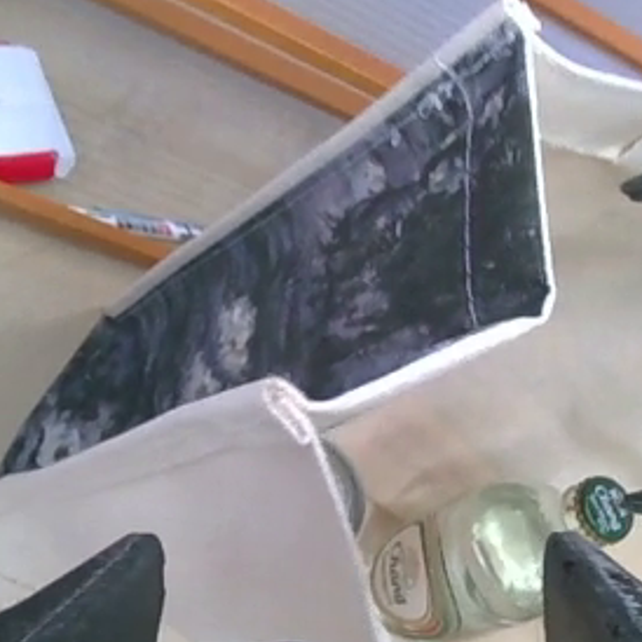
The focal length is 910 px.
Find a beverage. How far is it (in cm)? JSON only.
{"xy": [462, 572], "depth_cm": 40.8}
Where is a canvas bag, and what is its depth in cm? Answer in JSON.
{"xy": [540, 354], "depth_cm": 40.5}
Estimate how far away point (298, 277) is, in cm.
29.9
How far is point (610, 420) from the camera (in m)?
0.42
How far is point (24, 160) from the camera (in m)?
0.46
